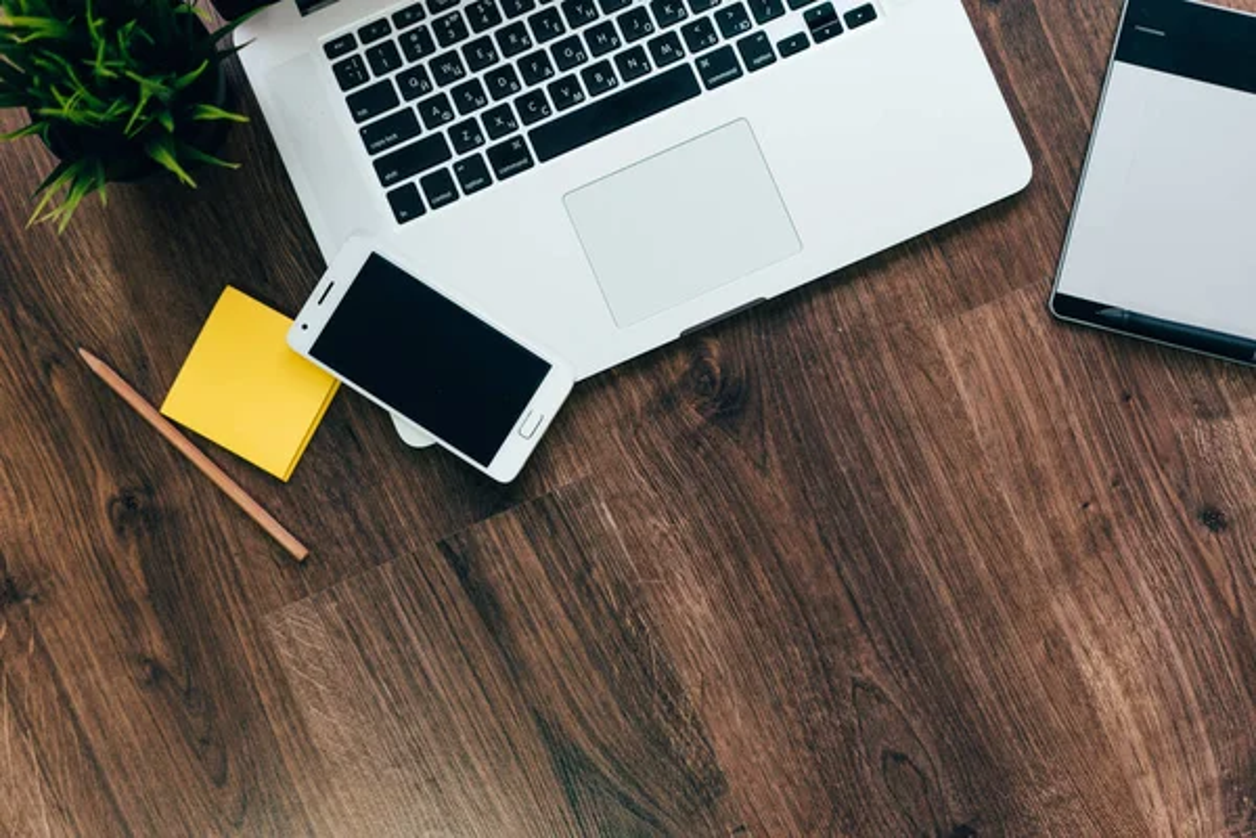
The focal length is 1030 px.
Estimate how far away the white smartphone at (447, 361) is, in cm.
67.9
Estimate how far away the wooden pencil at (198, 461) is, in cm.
69.2
